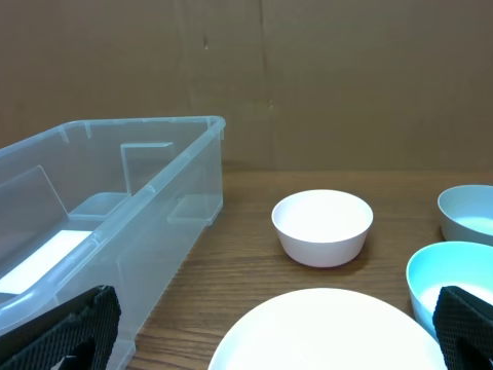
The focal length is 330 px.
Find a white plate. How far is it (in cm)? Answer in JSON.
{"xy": [321, 328], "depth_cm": 29.6}
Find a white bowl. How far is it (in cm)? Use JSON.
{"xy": [321, 219], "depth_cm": 44.5}
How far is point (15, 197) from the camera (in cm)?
42.7
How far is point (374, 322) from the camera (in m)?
0.29
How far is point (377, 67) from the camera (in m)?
0.53
